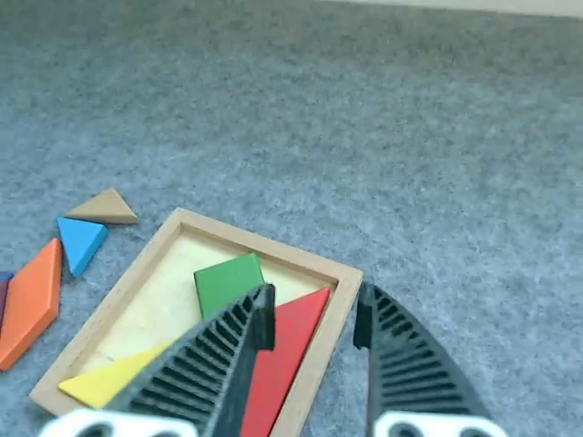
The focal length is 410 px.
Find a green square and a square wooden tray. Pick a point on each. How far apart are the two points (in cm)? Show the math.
Green square: at (225, 281), depth ≈ 21.9 cm
Square wooden tray: at (150, 307), depth ≈ 22.3 cm
Gap across the image ≈ 4.3 cm
Depth gap = 22.3 - 21.9 = 0.4 cm
Distance = sqrt(gap across the image^2 + depth gap^2) = sqrt(4.3^2 + 0.4^2) = 4.3 cm
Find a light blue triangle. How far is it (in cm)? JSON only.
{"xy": [82, 237], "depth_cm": 24.7}
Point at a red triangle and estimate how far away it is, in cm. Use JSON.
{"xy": [296, 316], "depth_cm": 20.5}
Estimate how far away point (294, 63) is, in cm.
35.8
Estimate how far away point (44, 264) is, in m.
0.236
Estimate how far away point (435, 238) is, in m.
0.238
